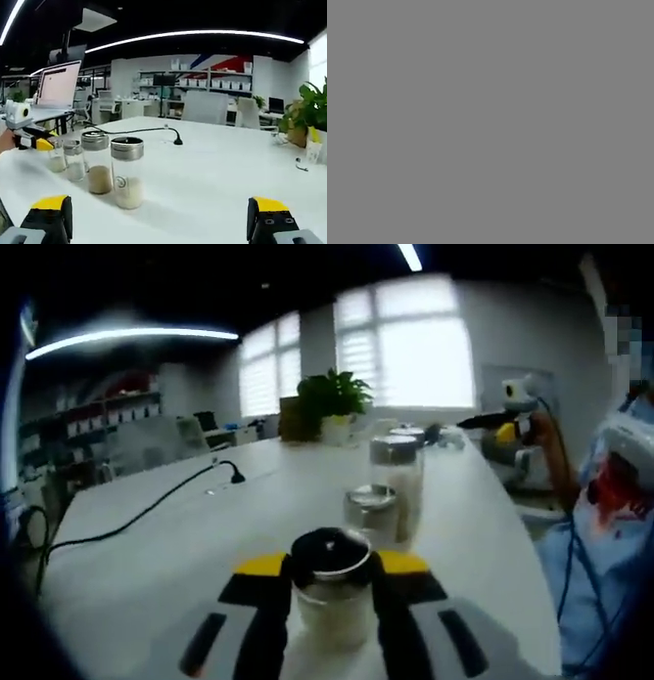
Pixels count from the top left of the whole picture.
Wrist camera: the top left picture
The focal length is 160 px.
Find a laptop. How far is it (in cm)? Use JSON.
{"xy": [57, 83], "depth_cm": 69.3}
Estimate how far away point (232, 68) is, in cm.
464.3
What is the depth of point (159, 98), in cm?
499.3
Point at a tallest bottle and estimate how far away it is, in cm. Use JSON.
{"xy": [126, 171], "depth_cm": 24.7}
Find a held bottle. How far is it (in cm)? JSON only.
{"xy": [57, 160], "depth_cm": 34.5}
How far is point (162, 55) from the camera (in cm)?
547.4
